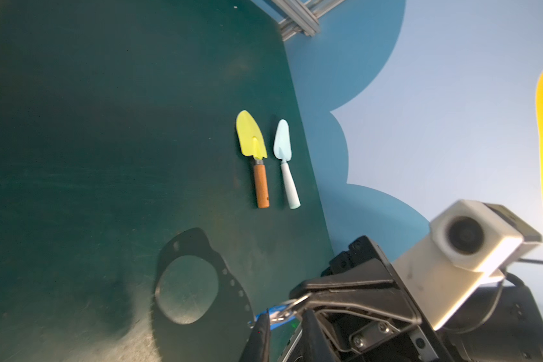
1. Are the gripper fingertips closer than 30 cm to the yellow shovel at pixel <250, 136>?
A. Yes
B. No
B
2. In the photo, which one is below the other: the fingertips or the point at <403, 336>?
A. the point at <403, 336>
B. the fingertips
A
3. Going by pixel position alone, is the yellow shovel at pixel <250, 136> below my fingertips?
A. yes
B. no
B
